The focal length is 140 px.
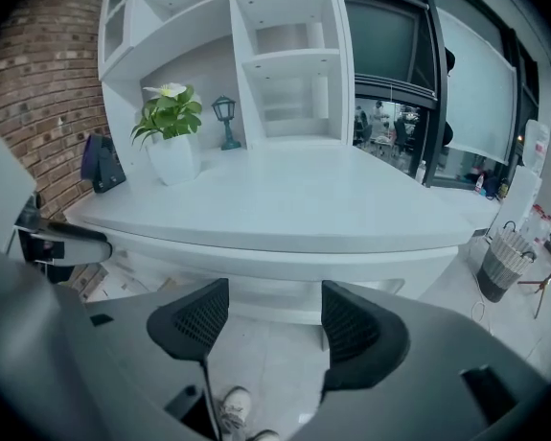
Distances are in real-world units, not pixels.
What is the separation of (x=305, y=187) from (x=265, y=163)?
114mm

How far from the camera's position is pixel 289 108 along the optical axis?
0.541 m

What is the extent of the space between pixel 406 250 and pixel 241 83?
0.473m

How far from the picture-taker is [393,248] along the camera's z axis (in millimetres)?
80

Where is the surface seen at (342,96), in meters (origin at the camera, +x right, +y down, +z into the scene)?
(0.169, -0.306, 0.270)

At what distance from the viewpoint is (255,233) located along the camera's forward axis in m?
0.091

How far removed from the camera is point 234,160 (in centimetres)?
27.6

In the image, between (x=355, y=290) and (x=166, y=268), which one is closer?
(x=355, y=290)

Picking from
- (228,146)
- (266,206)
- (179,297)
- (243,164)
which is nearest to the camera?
(179,297)

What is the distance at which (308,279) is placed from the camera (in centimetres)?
10.4

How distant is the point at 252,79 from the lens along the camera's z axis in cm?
33.4

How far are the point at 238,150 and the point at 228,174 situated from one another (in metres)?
0.234

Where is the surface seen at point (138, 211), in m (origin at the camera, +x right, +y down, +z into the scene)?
(-0.162, -0.008, 0.134)

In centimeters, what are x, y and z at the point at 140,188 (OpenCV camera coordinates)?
(-26.4, -5.9, 21.8)

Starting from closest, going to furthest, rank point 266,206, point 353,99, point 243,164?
point 266,206 → point 243,164 → point 353,99

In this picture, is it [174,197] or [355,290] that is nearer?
[355,290]

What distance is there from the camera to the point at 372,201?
0.109 m

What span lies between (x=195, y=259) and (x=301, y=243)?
0.090 m

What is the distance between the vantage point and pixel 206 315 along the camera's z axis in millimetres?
67

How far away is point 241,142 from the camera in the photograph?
1.652ft

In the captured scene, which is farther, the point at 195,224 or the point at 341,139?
the point at 341,139

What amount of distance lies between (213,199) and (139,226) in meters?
0.082
